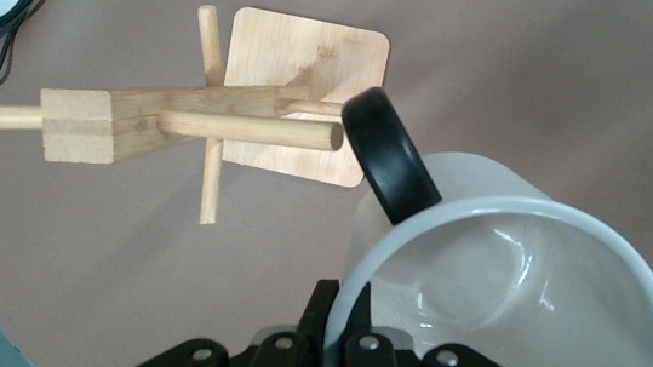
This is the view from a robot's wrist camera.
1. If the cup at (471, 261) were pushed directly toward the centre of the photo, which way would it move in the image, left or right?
left
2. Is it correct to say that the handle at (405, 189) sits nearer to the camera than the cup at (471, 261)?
yes
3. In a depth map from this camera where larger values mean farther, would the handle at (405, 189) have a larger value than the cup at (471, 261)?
no
